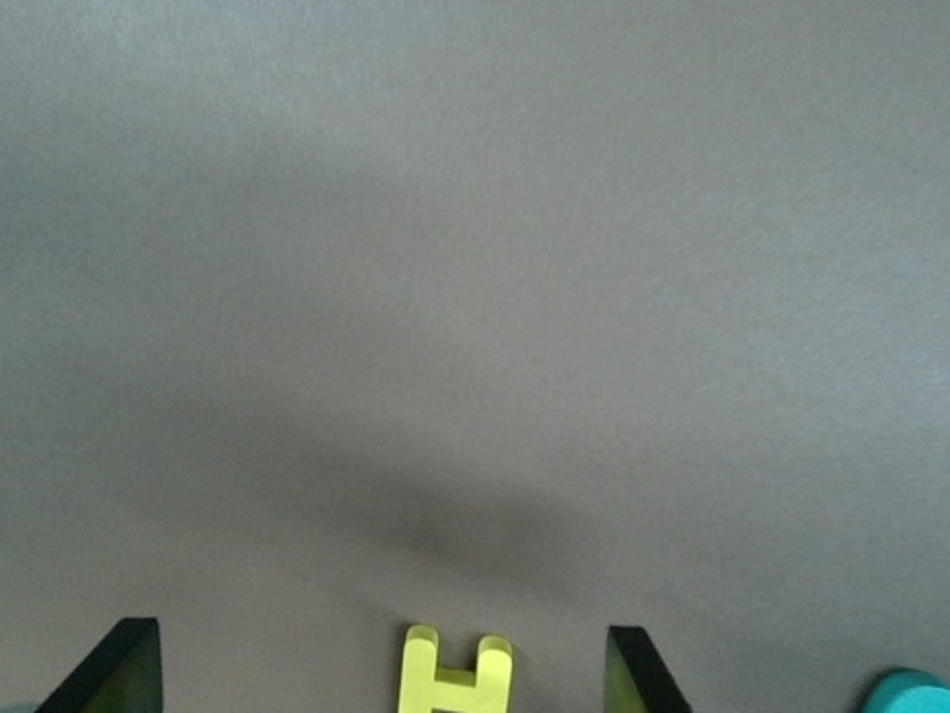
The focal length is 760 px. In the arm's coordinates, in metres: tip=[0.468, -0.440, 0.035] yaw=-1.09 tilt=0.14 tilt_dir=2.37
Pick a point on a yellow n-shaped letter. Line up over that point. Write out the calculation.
Yellow n-shaped letter: pixel (433, 688)
Where the gripper would land: (415, 583)
Gap right in the picture: about 0.006 m
Gap up in the picture: about -0.026 m
Picture right, in the arm's axes = (cos(yaw), sin(yaw)) = (cos(-1.09), sin(-1.09)) = (0.462, -0.887)
Picture up, in the arm's axes = (-sin(yaw), cos(yaw)) = (0.887, 0.462)
Move = gap right * picture right + gap up * picture up = 0.006 * (0.462, -0.887) + (-0.026) * (0.887, 0.462) = (-0.020, -0.017) m
New position = tip + move = (0.468, -0.440) + (-0.020, -0.017) = (0.448, -0.457) m
Length of the move = sqrt((-0.020)^2 + (-0.017)^2) = 0.026 m
Lined up to begin with (within 0.02 m)? 0.026 >= 0.02, so no
